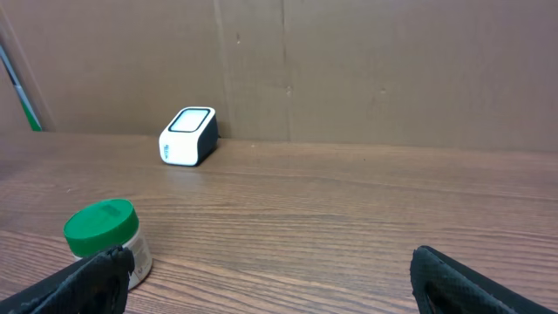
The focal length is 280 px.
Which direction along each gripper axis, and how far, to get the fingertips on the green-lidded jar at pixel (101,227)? Move 0.17 metres to the left, 0.11 metres down and 0.15 metres forward.
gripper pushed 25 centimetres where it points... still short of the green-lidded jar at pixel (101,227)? No
